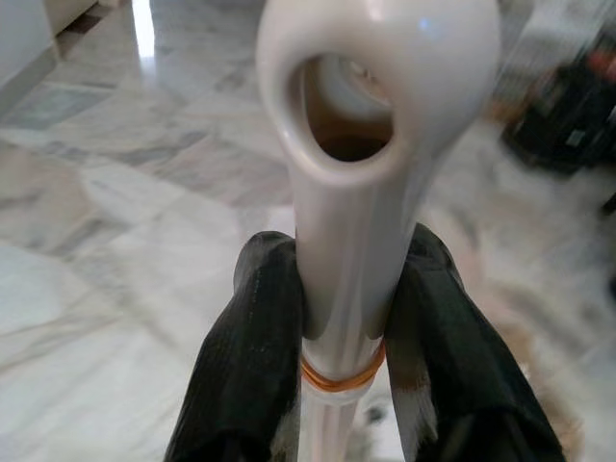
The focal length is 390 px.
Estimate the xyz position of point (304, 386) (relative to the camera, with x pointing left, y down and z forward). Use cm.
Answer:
(0.2, 4.1, 10.3)

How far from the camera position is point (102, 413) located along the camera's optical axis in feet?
2.452

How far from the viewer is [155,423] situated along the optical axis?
0.744 meters

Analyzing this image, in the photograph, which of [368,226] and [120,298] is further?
[120,298]

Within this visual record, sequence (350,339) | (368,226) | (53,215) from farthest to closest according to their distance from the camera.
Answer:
(53,215)
(350,339)
(368,226)

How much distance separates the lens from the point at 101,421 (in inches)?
29.15

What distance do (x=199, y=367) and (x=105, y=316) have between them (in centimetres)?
90.1

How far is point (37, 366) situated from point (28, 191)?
19.09 inches

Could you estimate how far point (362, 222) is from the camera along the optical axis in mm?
61

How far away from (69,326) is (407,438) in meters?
0.930

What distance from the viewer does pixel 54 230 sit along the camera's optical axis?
3.129 ft

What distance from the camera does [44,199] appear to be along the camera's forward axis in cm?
101.5

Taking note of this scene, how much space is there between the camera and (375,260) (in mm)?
68

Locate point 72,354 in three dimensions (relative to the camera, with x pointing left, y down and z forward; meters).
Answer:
(0.483, 0.255, 0.793)

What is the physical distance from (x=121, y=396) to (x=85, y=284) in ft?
0.884

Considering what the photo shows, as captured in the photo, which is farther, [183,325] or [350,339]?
[183,325]

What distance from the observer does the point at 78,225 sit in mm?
977

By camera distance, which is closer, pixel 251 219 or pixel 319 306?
pixel 319 306

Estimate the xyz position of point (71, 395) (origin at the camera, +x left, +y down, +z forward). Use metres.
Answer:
(0.463, 0.322, 0.758)

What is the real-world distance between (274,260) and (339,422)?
6.6 centimetres

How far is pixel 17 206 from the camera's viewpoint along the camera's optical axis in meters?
0.983

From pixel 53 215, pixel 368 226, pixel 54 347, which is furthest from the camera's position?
pixel 53 215
